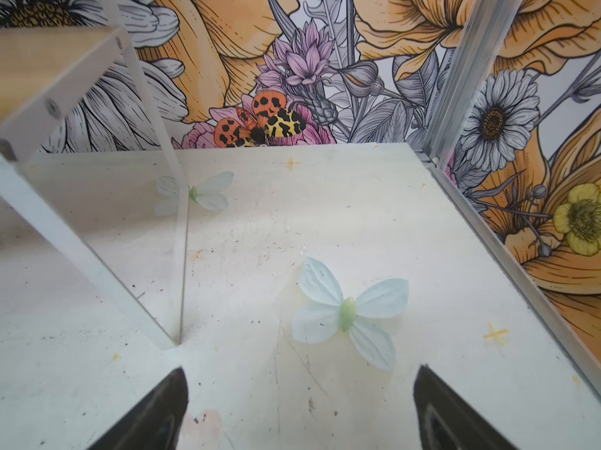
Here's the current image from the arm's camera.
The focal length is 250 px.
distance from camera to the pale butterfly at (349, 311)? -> roughly 0.221 m
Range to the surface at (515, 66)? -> roughly 0.325 m
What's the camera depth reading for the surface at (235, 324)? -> roughly 0.211 m
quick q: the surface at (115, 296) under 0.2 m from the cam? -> yes
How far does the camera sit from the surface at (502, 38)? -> roughly 0.342 m
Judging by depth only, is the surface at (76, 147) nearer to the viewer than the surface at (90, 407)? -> no
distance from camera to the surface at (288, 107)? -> roughly 0.412 m
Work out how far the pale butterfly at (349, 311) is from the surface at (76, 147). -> roughly 0.498 m
